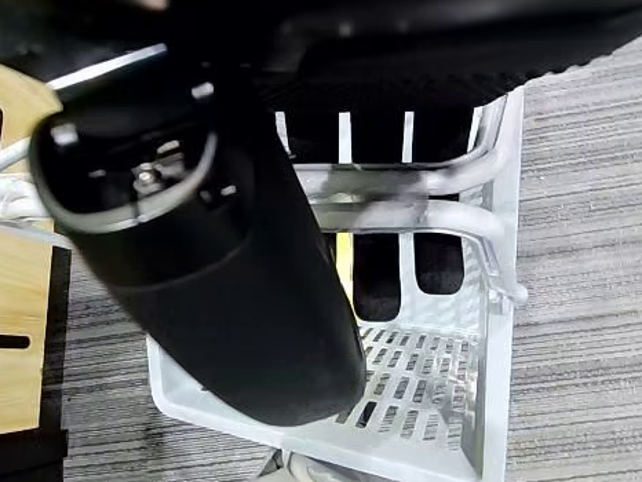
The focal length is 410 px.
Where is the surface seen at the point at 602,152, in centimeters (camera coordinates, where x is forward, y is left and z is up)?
(63.4, -44.9, 14.2)

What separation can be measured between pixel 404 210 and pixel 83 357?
75.6cm

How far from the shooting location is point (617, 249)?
0.59 m

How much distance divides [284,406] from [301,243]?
4.2cm

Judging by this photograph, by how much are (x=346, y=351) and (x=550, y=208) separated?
0.65 m

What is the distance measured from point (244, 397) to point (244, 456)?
61.1cm

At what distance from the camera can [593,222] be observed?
60.7 centimetres

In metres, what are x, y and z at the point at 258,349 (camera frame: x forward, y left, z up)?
(0.075, 0.011, -0.019)

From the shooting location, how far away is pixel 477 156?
97mm

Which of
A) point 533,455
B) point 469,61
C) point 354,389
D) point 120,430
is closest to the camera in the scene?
point 469,61

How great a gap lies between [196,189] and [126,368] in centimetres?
72.9

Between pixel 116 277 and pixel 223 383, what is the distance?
0.105 feet

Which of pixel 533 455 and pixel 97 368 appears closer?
pixel 533 455

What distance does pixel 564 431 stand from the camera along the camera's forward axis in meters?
0.54

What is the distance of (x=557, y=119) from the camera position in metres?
0.66

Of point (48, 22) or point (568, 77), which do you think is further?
point (568, 77)

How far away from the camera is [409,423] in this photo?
0.29 metres

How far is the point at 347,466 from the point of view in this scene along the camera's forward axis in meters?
0.27

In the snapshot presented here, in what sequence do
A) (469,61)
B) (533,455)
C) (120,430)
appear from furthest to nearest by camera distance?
(120,430) > (533,455) > (469,61)

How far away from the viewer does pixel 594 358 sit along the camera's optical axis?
559 millimetres

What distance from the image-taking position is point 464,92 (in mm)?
63

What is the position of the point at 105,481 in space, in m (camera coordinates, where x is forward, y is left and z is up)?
(0.642, 0.320, -0.359)

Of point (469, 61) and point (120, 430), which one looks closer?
point (469, 61)
